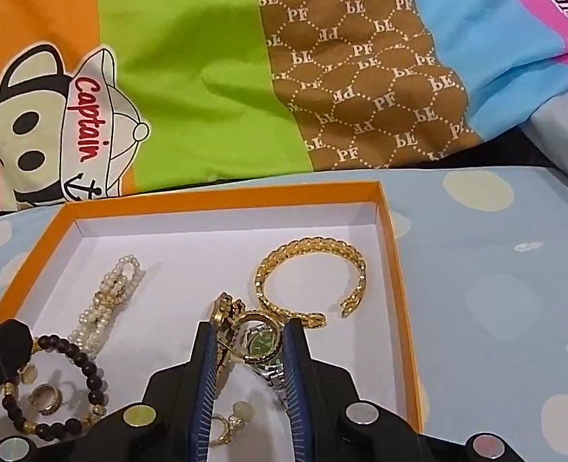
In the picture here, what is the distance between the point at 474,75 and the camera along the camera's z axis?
285 mm

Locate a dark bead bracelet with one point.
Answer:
(73, 386)

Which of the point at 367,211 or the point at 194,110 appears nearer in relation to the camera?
the point at 367,211

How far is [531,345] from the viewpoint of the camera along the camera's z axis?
172 millimetres

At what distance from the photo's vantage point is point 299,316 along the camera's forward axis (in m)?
0.200

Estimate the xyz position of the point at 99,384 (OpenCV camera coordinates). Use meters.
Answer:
(-0.088, 0.074, 0.178)

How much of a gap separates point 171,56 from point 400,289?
0.937ft

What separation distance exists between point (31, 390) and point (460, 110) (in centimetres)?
33.5

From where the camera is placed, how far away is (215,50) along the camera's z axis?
13.45 inches

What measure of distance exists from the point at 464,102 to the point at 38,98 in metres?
0.372

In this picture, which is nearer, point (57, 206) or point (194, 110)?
point (57, 206)

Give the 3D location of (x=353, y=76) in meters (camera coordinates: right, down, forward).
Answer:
(0.056, -0.122, 0.312)

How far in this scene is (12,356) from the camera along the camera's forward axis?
0.126 metres

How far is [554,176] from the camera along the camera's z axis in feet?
0.895

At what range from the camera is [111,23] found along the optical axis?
32.6cm

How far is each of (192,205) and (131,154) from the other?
14.1 centimetres

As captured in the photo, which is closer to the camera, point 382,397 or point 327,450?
point 327,450

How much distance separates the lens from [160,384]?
0.091 m
